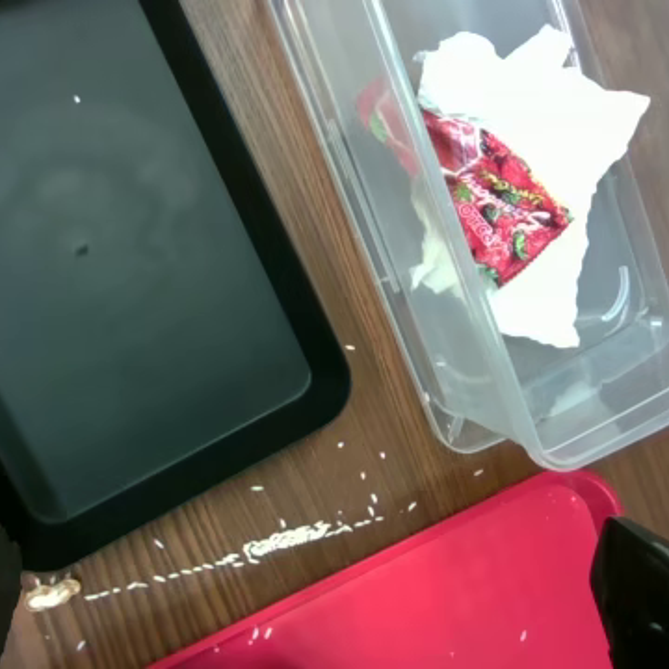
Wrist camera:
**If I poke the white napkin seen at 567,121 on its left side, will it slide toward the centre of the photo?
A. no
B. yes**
A

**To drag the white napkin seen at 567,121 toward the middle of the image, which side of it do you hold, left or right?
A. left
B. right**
A

